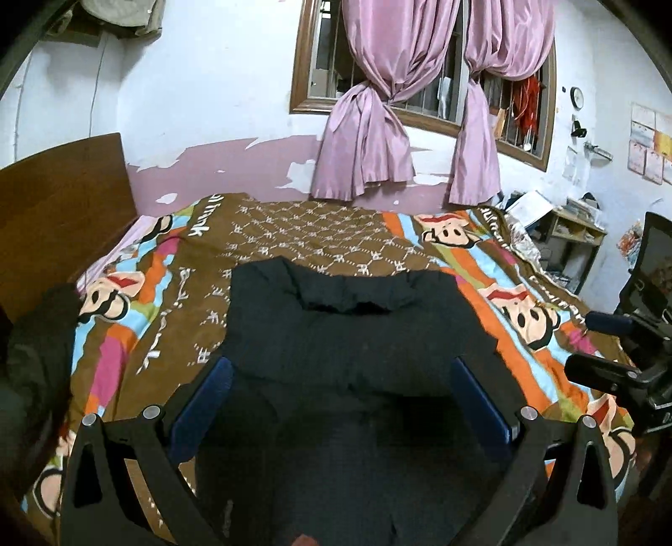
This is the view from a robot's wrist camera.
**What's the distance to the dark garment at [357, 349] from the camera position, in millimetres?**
363

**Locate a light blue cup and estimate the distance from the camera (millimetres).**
light blue cup not found

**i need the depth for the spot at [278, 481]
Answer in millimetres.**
217

